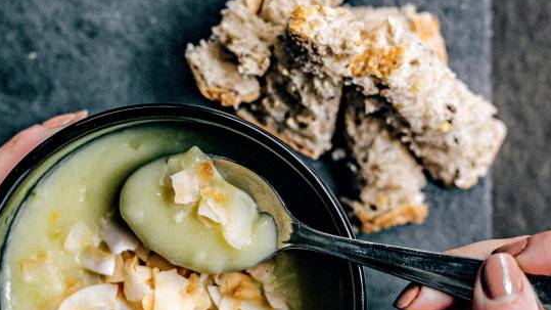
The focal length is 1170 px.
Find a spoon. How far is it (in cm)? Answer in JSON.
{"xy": [428, 266], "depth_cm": 36.3}
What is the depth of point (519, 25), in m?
0.477
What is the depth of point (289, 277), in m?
0.388
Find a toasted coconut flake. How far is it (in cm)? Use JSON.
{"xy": [86, 301], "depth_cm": 38.0}
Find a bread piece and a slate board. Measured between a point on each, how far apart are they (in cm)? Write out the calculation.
Bread piece: at (407, 87), depth ~ 41.7 cm
Slate board: at (145, 61), depth ~ 46.1 cm
Offset in the image plane ~ 9.7 cm
Depth offset = 46.1 - 41.7 = 4.4 cm
Straight-line distance = sqrt(offset in the image plane**2 + depth offset**2) = sqrt(9.7**2 + 4.4**2) = 10.7 cm
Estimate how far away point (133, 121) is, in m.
0.376
